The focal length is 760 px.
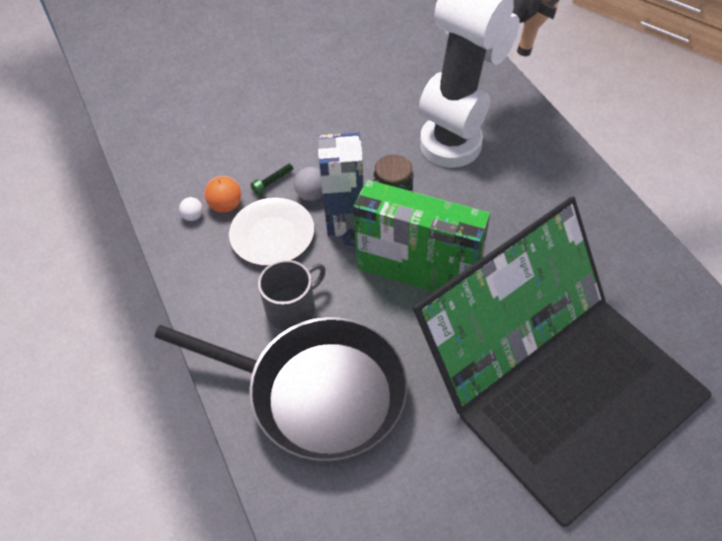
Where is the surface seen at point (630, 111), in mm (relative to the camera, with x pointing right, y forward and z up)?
(862, 2424, 507)

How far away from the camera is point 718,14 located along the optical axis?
7.949ft

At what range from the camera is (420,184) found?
56.76 inches

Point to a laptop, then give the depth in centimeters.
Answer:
(553, 367), 119.9 centimeters

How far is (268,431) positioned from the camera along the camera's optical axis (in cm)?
112.5

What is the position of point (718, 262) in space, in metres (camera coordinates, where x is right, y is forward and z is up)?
(0.977, 2.080, 0.022)

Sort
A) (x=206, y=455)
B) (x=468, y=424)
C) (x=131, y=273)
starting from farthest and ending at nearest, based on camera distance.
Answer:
(x=131, y=273) → (x=206, y=455) → (x=468, y=424)

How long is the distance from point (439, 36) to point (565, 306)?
762 millimetres

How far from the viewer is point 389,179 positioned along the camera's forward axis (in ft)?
4.09

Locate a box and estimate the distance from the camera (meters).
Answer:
(416,236), 1.193 meters

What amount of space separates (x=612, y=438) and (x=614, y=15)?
1.99 metres

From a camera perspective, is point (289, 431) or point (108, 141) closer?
point (289, 431)

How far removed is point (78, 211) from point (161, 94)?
2.616 feet

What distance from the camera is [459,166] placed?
145.7cm

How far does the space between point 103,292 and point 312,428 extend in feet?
3.74

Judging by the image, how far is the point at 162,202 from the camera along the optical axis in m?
1.44

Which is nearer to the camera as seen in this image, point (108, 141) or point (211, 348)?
point (211, 348)

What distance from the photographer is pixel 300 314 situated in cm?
123.8

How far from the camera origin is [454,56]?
130.6 cm

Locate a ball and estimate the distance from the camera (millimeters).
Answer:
(190,209), 1377 millimeters
